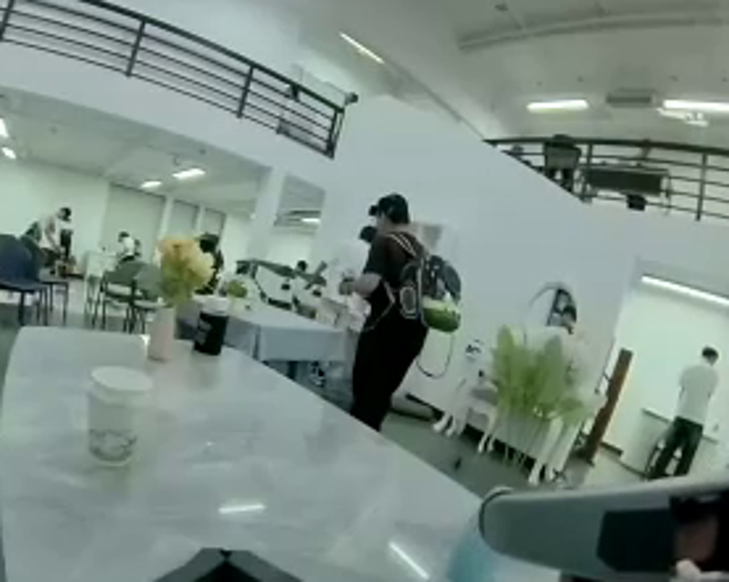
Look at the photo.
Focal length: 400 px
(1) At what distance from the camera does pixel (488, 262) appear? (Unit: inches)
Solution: About 160.4 inches
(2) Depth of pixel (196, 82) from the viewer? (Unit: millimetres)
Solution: About 4466 millimetres
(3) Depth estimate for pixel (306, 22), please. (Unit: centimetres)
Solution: About 559.2 centimetres
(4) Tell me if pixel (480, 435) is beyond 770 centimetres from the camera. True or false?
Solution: False
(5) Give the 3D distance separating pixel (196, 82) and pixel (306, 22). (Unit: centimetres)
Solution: About 219.8 centimetres
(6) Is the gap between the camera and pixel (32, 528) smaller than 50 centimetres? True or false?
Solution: True
